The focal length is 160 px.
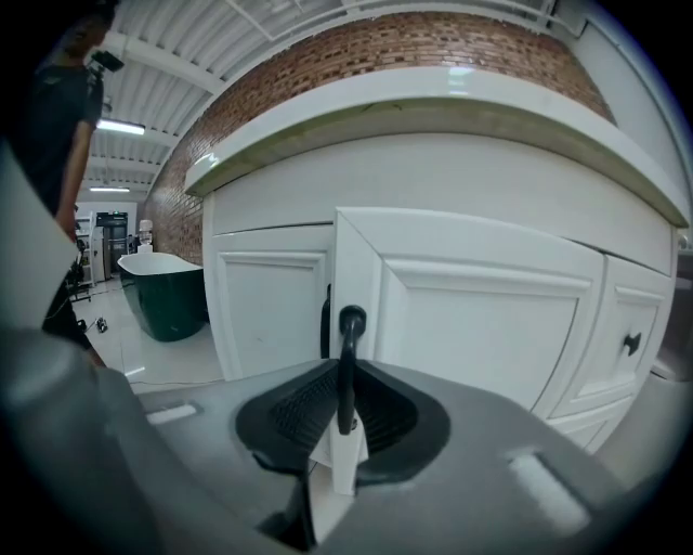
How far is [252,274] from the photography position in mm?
217

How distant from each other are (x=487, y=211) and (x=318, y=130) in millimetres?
171

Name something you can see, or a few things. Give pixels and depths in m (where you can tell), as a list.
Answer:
- slim black bar handle [347,359]: 0.099 m
- white panelled cabinet door [476,326]

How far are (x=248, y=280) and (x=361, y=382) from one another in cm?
21.3

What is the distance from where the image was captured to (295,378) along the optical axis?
74 millimetres

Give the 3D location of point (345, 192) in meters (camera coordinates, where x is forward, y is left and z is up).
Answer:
(0.150, 0.003, 0.082)

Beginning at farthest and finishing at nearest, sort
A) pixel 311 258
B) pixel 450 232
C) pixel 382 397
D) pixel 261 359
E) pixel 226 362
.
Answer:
pixel 226 362, pixel 261 359, pixel 311 258, pixel 450 232, pixel 382 397

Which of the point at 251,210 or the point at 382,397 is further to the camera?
the point at 251,210

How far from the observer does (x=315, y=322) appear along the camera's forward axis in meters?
0.184

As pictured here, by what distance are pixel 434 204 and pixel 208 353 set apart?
52.43 inches

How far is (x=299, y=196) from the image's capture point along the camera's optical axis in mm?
170

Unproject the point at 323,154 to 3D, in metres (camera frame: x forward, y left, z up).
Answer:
(0.151, 0.027, 0.132)

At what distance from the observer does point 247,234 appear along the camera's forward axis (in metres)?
0.210

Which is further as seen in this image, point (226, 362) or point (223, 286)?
point (226, 362)

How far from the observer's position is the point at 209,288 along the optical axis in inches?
10.99

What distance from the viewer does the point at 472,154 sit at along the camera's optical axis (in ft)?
0.333

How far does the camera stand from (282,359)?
0.219m

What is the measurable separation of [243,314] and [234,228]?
14.1 centimetres
